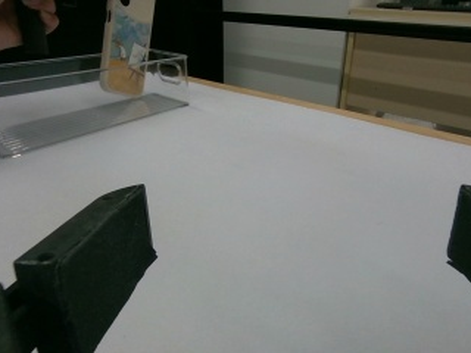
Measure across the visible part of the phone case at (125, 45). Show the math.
Actual size ≈ 6.2 cm
Edge pixels: (103, 43), (148, 48)
Size in the image = sqrt((148 - 103)^2 + (48 - 43)^2) = 45 px
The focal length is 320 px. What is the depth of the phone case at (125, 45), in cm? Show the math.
Distance from the camera = focal length * actual size / size in the image = 320 * 6.2 / 45 = 44.1 cm
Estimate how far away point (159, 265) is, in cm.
20.5
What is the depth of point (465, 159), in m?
0.353
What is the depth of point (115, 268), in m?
0.074
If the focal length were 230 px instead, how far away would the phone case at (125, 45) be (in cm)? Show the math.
Distance from the camera = focal length * actual size / size in the image = 230 * 6.2 / 45 = 31.7 cm
